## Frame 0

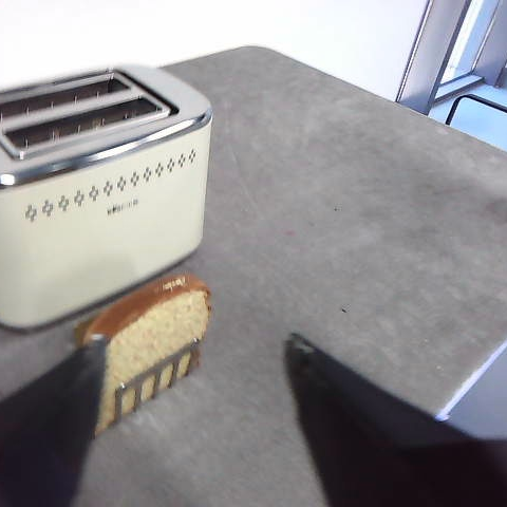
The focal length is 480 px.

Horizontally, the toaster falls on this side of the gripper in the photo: left
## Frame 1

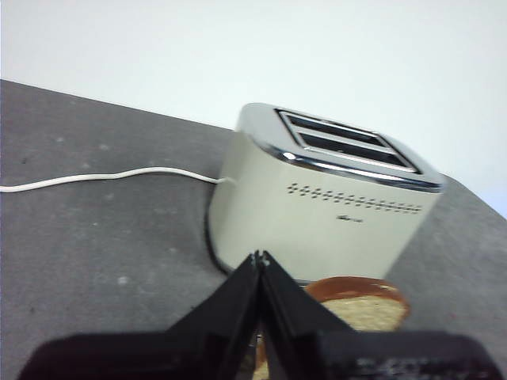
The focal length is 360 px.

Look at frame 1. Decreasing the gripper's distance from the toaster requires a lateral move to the right.
